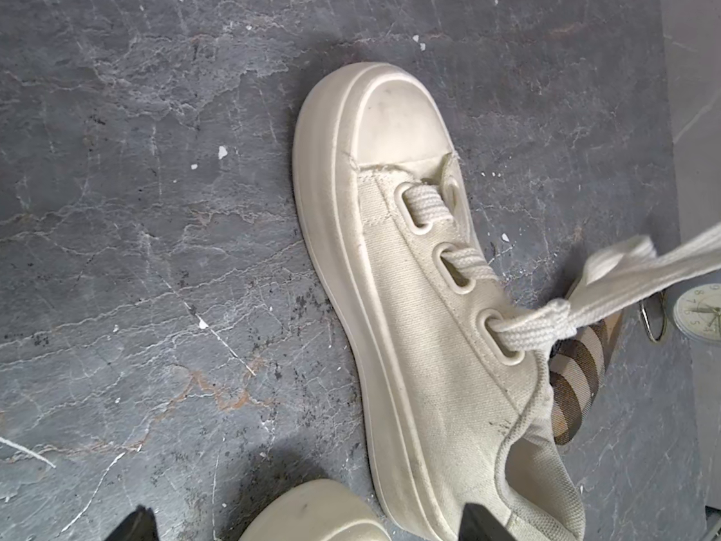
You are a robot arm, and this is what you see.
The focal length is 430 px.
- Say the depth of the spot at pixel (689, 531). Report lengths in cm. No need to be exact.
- Roughly 56 centimeters from the viewpoint.
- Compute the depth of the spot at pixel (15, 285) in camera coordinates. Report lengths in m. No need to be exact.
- It's about 0.15 meters away.
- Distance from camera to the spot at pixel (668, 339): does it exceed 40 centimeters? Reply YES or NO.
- YES.
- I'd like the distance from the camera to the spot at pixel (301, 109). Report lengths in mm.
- Around 232 millimeters.
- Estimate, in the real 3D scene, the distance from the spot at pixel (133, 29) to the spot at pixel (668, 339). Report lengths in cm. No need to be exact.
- Straight line: 62 centimeters.
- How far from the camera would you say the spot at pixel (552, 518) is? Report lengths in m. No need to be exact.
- The spot at pixel (552, 518) sits about 0.22 meters away.
